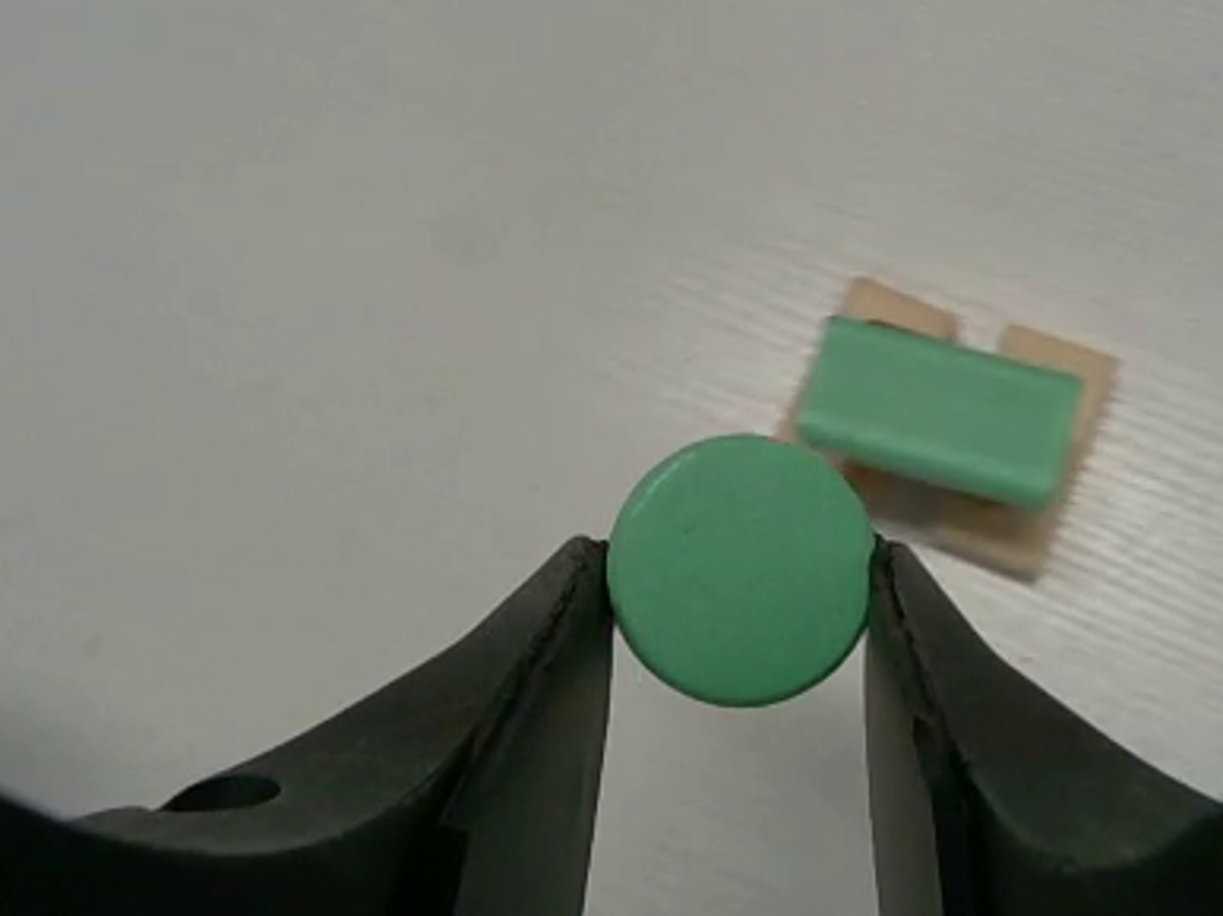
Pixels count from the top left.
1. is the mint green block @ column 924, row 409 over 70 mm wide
No.
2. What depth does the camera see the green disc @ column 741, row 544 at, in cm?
Its depth is about 14 cm.
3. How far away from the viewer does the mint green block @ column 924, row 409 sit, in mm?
Maybe 276 mm.
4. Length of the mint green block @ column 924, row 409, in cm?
Around 6 cm, longest side.
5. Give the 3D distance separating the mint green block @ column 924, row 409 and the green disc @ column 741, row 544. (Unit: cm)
I get 14 cm.
